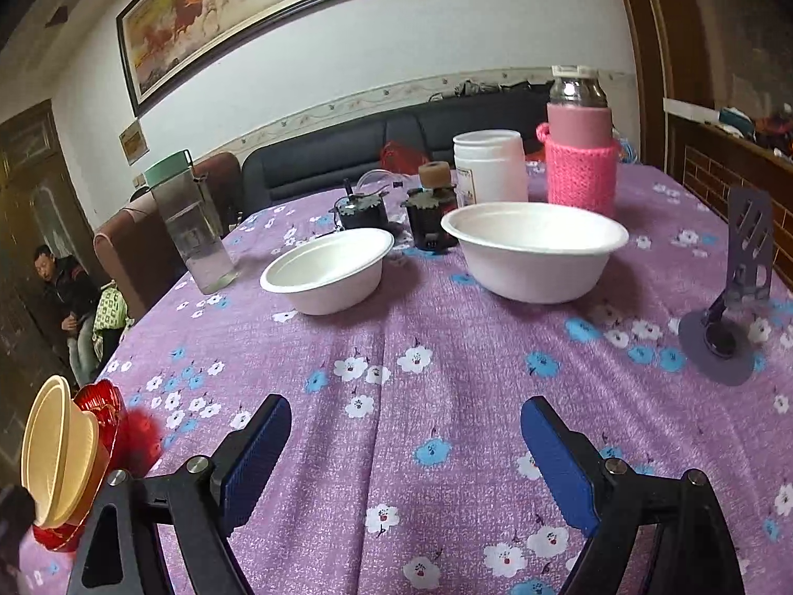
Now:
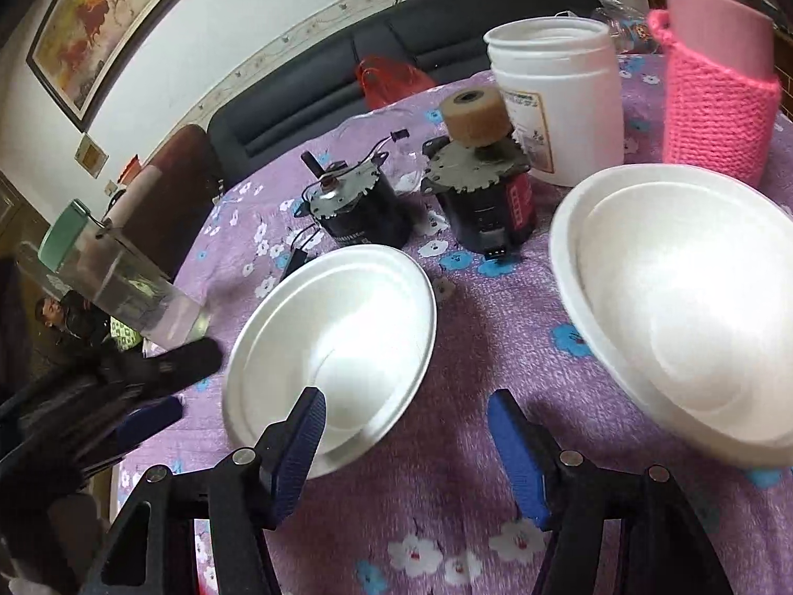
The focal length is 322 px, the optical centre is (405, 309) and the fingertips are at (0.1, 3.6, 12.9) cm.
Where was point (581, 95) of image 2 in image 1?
[495, 172]
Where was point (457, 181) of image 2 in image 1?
[418, 203]
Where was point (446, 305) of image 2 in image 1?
[399, 268]
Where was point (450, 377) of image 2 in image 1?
[393, 289]
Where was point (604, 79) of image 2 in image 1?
[510, 163]
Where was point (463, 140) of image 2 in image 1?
[427, 186]
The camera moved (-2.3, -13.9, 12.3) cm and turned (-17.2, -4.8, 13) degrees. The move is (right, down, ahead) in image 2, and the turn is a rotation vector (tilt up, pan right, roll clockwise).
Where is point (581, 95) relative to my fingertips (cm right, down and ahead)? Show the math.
Same point in image 1: (495, 172)
Lens distortion: too large to triangulate
Depth by eye ≈ 12.7 cm
Right of the camera ≈ 9.7 cm
Down from the camera ≈ -11.7 cm
From the fingertips = (right, down, depth) - fingertips = (9.7, -11.7, 12.7) - (0.1, 3.6, 12.9) = (9.6, -15.3, -0.2) cm
Between the fingers? no
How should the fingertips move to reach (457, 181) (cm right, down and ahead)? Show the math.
Same point in image 1: (418, 203)
Lens distortion: small
Corrected for the turn = (418, 203) rotated by (17.2, 4.8, -13) degrees = (409, 76)
Disparity in y = 76 - 181 = -105 px
Pixels from centre = 76 - 309 = -233 px
Depth = (focal length * move down - pixels from centre * move ahead) / disparity = (322 * (-13.9) - (-233) * 12.3) / (-105) = (-4475.8 - (-2865.9)) / (-105) = -1609.9 / (-105) = 15.3 cm
Right of the camera ≈ 2.6 cm
Down from the camera ≈ -6.5 cm
From the fingertips = (right, down, depth) - fingertips = (2.6, -6.5, 15.3) - (0.1, 3.6, 12.9) = (2.5, -10.1, 2.4) cm
Between the fingers? no
